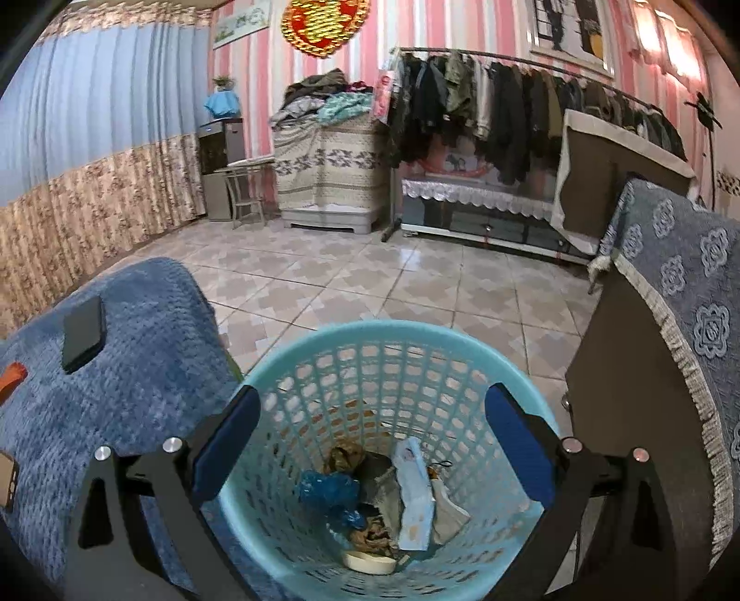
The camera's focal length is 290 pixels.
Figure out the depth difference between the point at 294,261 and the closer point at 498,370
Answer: 4ft.
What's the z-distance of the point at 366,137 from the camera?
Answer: 5ft.
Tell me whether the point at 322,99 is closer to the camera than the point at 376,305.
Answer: No.
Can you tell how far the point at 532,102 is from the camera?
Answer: 4ft.
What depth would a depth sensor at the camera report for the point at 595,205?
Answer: 4ft.
